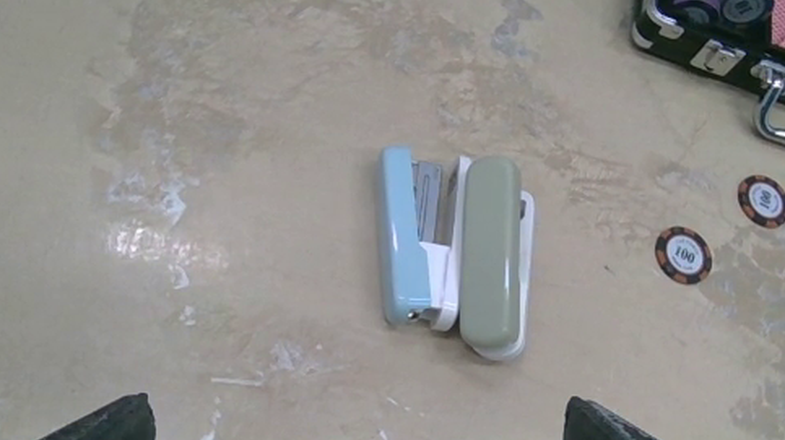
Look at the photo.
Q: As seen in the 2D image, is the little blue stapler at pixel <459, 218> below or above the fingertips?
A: above
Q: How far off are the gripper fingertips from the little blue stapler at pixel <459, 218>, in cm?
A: 25.3
